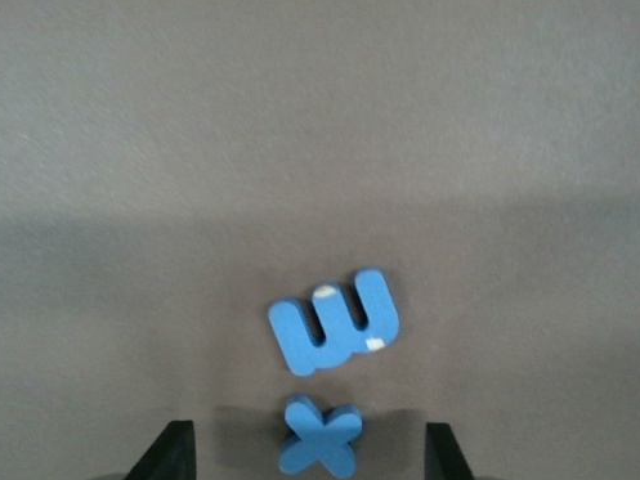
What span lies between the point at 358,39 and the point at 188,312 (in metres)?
0.10

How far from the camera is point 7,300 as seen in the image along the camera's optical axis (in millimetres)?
159

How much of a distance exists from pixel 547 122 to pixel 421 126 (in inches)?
1.46

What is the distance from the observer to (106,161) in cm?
15.3

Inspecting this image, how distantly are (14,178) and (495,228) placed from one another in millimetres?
146

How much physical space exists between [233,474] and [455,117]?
133 millimetres

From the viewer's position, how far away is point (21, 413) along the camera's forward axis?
0.16 metres

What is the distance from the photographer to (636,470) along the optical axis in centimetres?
15.4

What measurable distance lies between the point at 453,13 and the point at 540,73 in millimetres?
30

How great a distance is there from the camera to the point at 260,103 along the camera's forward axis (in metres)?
0.15

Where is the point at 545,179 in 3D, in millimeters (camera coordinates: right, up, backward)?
(67, 18, -147)

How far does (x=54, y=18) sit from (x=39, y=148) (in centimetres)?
3.7

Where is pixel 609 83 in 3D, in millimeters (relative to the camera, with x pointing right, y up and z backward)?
(84, 46, -143)

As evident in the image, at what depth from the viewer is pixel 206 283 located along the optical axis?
15.5 cm

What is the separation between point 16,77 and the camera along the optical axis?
0.15 m

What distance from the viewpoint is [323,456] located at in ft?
0.50

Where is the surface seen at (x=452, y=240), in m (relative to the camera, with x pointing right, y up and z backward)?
(0.040, 0.000, -0.150)

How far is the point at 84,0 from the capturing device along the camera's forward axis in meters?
0.15
